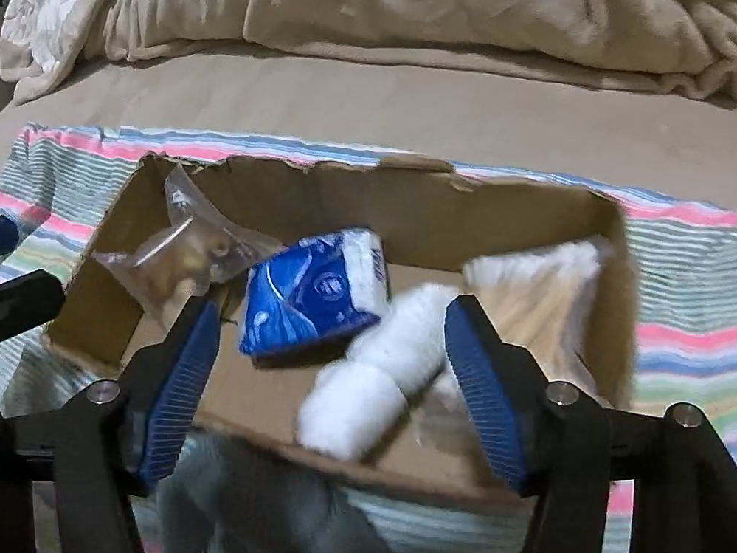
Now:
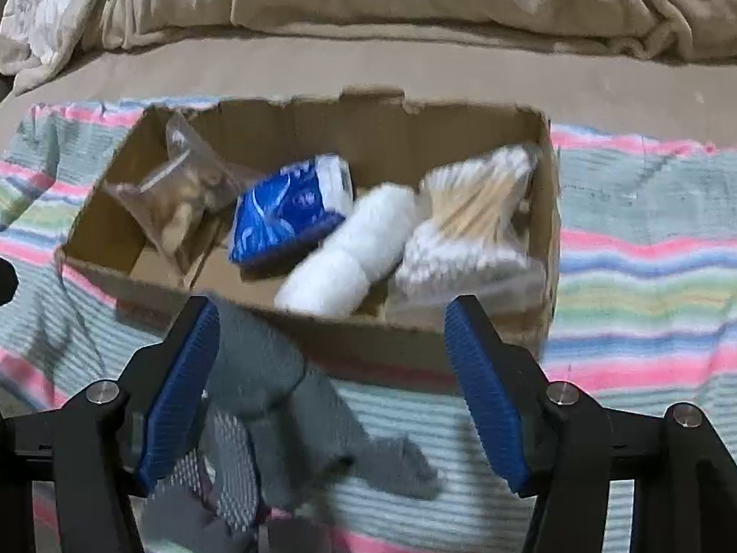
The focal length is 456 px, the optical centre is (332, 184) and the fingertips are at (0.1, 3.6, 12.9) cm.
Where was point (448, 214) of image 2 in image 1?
[502, 320]
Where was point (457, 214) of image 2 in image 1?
[513, 322]
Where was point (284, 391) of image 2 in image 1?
[306, 535]
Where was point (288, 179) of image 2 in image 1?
[309, 255]
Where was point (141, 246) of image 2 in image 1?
[137, 320]
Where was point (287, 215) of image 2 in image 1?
[308, 306]
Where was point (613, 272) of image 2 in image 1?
[670, 373]
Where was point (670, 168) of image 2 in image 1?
[730, 243]
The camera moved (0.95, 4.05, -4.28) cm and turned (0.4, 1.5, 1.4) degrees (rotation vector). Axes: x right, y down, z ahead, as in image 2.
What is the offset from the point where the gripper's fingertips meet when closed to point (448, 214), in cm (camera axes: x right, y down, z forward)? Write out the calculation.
In image 1: (502, 320)
Lens distortion: too large to triangulate
Estimated depth: about 21.0 cm
Right of the camera: about 5.5 cm
Down from the camera: about 1.4 cm
From the fingertips = (right, down, depth) - fingertips = (5.5, 1.4, 21.0) - (0.1, 3.6, 12.9) = (5.4, -2.2, 8.1) cm
Between the fingers? no
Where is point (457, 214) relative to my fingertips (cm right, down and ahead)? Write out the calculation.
In image 1: (513, 322)
Lens distortion: too large to triangulate
Estimated depth: about 20.7 cm
Right of the camera = (x - centre x) * depth / focal length = (457 - 332) * 20.7 / 456 = 5.7 cm
Down from the camera = (y - centre y) * depth / focal length = (214 - 184) * 20.7 / 456 = 1.4 cm
From the fingertips = (right, down, depth) - fingertips = (5.7, 1.4, 20.7) - (0.1, 3.6, 12.9) = (5.6, -2.2, 7.8) cm
Between the fingers? no
